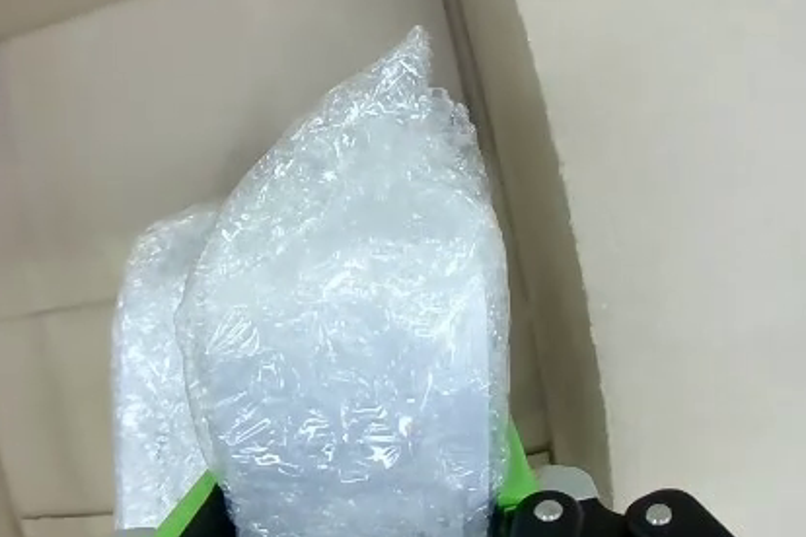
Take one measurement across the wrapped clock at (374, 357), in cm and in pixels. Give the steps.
True span ≈ 5.7 cm
Opposite edges: (188, 388), (509, 335)
Span in the image = √((509 - 188)² + (388 - 335)²) = 325 px
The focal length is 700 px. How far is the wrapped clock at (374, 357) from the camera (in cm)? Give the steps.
Depth = focal length × true span / span in the image = 700 × 5.7 / 325 = 12.3 cm
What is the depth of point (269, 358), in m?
0.116
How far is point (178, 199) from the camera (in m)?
0.280
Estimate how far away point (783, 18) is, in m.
0.141
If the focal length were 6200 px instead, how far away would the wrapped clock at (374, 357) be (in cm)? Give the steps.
Depth = focal length × true span / span in the image = 6200 × 5.7 / 325 = 108.7 cm
